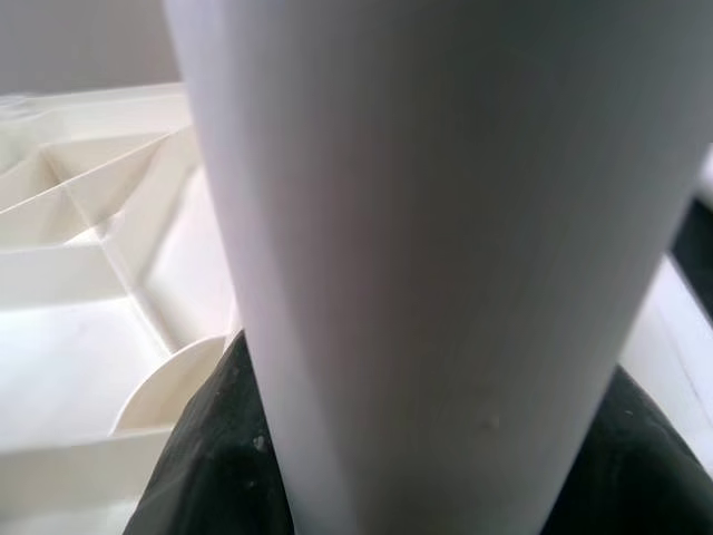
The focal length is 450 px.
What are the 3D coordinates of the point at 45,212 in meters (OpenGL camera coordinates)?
(-0.177, 0.029, -0.255)

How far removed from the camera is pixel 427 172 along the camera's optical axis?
47 mm

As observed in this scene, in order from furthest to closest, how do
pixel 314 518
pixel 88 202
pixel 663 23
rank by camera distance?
pixel 88 202 → pixel 314 518 → pixel 663 23

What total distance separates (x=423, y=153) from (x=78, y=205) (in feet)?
0.893

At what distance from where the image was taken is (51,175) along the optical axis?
0.325 metres

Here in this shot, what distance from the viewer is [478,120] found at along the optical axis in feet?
0.146

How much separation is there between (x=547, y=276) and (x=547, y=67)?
2.3cm

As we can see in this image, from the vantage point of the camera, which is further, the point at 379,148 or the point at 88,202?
the point at 88,202

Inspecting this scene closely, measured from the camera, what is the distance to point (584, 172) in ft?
0.156

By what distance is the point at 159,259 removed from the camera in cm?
22.1

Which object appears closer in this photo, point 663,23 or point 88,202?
point 663,23

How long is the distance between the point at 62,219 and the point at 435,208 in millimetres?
265

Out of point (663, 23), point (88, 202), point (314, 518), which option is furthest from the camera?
point (88, 202)

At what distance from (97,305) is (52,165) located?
19.6 cm

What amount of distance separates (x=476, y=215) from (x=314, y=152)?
0.061 feet

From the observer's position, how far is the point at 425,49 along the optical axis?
4.2 cm

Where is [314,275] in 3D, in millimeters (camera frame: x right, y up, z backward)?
(-5, -2, -54)

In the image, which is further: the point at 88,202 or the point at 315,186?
the point at 88,202

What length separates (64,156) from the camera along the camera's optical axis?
1.106 feet

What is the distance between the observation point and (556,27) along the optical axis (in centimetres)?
4.2

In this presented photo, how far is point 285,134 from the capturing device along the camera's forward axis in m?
0.049

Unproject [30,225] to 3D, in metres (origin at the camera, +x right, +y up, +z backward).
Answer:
(-0.178, 0.020, -0.245)
